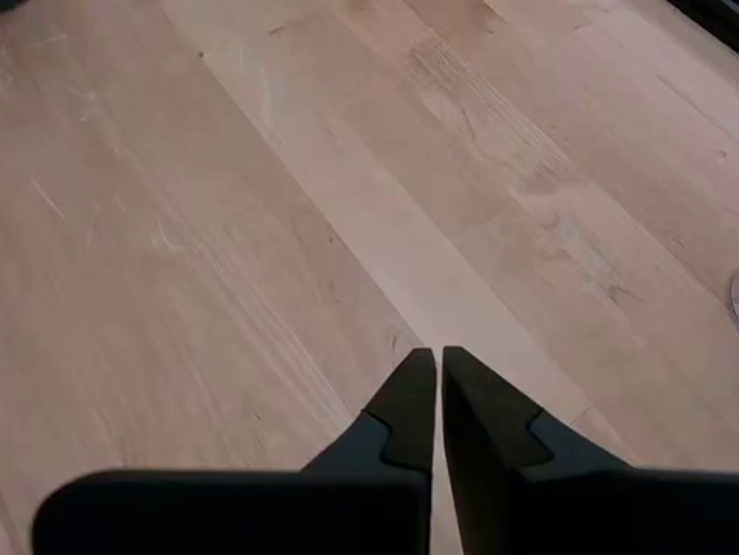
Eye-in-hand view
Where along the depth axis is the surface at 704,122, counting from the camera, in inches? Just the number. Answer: 12.0
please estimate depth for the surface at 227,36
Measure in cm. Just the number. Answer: 33.5
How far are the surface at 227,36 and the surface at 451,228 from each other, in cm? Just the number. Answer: 20.3
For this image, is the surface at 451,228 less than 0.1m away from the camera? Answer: No.
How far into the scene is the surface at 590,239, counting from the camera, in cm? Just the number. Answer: 27.0
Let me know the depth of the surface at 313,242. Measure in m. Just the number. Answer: 0.269
